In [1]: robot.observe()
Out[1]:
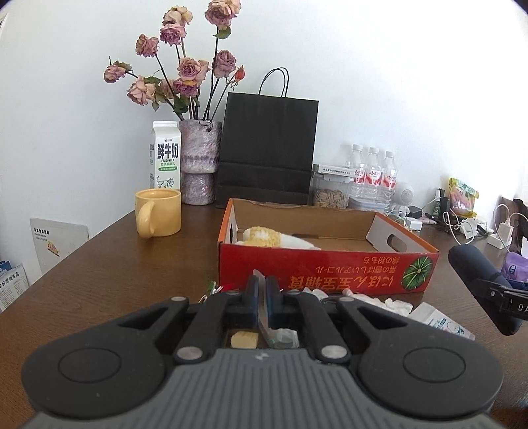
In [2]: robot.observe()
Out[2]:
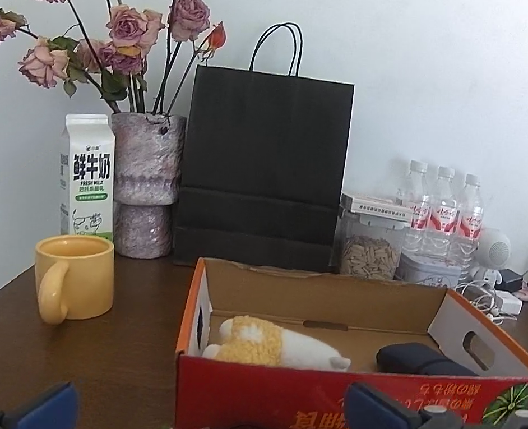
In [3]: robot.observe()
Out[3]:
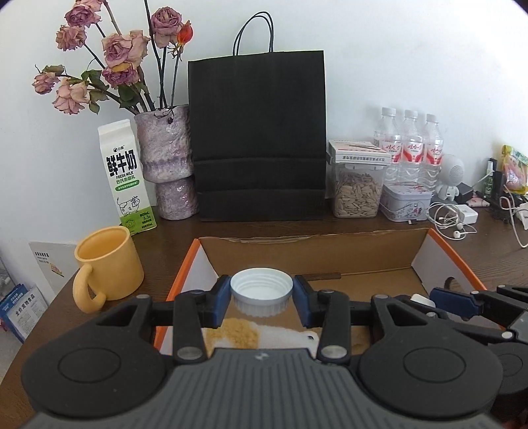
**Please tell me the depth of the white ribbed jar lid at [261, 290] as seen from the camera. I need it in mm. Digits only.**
126

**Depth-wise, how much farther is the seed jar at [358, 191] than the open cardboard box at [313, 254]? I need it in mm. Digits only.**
137

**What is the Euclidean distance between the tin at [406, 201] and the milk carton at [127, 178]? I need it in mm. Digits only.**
556

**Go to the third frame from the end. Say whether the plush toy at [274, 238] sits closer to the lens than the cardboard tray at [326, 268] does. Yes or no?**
No

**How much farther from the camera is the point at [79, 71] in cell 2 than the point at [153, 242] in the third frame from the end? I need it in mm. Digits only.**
154

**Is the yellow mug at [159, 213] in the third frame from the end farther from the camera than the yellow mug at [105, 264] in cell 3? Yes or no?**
Yes

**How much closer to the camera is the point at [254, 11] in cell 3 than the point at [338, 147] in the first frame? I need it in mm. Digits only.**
356

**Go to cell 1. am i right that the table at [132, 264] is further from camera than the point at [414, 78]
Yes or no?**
No

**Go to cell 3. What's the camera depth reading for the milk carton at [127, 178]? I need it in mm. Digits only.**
424

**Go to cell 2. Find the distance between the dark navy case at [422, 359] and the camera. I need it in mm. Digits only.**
375

